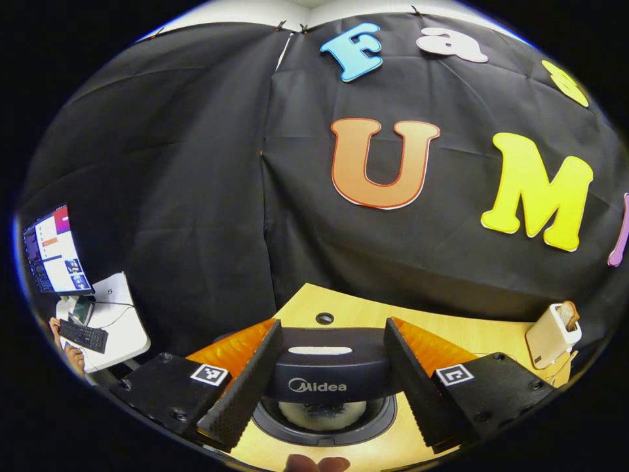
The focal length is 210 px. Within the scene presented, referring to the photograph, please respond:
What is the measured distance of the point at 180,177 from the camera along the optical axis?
1.895 ft

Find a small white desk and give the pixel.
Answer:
(116, 324)

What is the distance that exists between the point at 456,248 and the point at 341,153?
0.445 metres

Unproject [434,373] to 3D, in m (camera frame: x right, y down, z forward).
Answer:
(0.050, 0.070, 0.060)

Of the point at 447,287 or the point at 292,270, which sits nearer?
the point at 447,287

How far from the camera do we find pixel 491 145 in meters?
0.307

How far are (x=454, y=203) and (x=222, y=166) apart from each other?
0.729 m

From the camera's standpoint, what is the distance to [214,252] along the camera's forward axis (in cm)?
71.6

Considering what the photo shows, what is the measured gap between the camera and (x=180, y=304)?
69.6 centimetres

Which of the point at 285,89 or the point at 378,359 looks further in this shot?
the point at 285,89

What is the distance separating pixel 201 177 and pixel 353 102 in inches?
22.41

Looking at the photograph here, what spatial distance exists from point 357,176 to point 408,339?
0.529 metres

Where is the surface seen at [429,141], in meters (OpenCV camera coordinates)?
(0.282, -0.275, 0.413)

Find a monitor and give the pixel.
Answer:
(54, 252)

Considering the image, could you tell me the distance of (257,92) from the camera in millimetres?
601

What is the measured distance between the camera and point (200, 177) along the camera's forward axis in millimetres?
616

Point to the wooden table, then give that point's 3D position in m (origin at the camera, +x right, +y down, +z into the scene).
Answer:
(483, 334), at (0.493, 0.339, 0.395)

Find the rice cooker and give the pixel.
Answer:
[326, 393]

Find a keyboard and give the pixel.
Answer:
[82,335]

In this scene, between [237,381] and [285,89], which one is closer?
[237,381]

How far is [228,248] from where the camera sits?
0.742 metres

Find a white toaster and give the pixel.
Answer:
(550, 334)

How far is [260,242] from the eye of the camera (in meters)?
0.800
